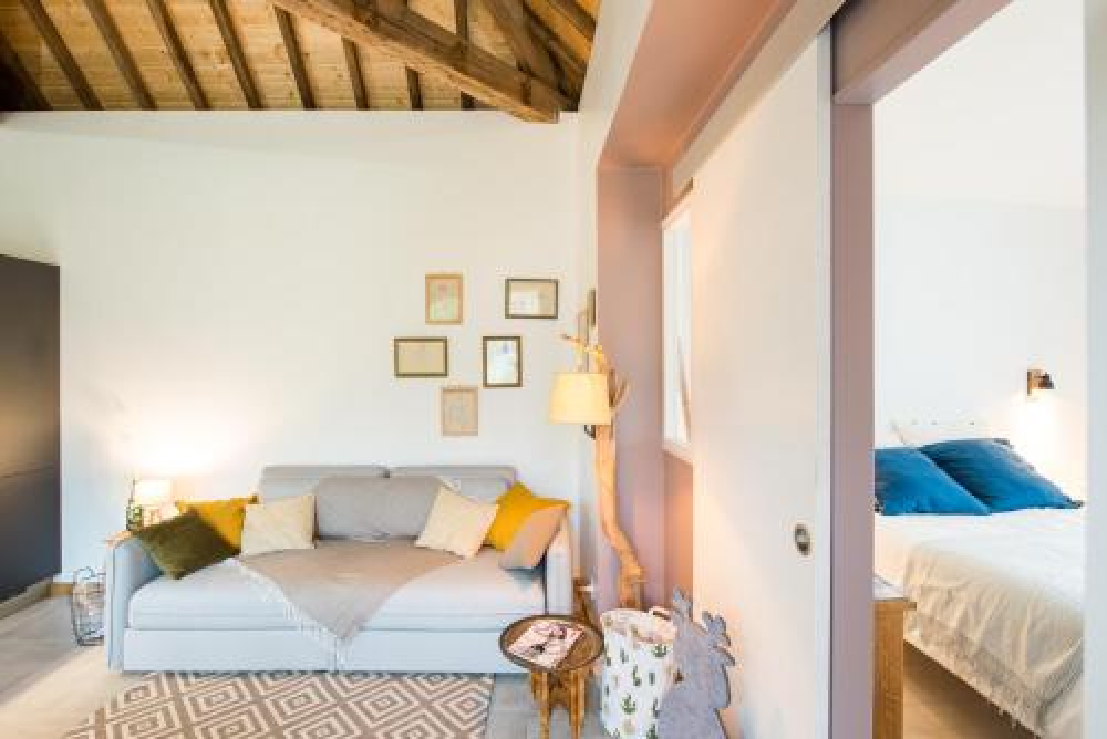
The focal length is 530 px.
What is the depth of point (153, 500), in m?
3.229
